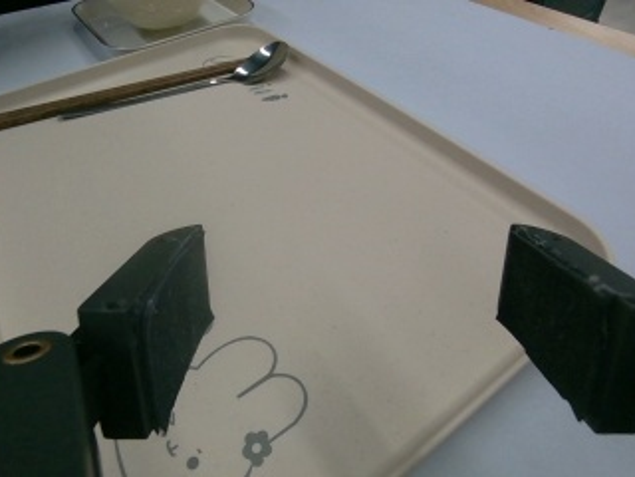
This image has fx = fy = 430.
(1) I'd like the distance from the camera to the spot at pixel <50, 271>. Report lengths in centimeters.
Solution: 22.8 centimeters
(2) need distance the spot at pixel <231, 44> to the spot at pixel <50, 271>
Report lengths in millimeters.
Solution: 269 millimeters
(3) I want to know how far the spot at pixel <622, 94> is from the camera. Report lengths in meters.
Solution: 0.317 meters
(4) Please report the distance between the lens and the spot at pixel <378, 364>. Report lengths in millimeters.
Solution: 180 millimeters
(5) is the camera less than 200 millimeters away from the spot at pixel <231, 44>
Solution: no
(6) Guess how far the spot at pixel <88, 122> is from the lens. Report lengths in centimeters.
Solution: 32.6 centimeters
